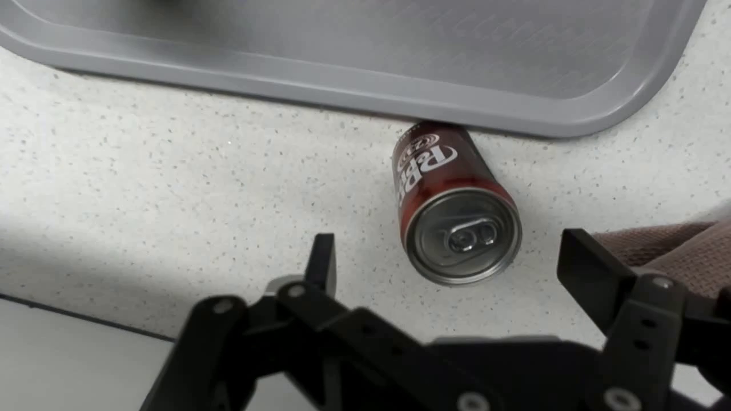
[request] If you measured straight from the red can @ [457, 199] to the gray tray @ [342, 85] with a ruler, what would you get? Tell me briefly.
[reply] The red can @ [457, 199] and the gray tray @ [342, 85] sit about 4.3 inches from each other.
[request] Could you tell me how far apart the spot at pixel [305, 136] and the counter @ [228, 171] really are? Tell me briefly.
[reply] Between the spot at pixel [305, 136] and the counter @ [228, 171], the distance is 2.4 inches.
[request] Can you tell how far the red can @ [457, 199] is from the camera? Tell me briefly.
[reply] Along the camera's viewing axis, the red can @ [457, 199] is 7.3 inches out.
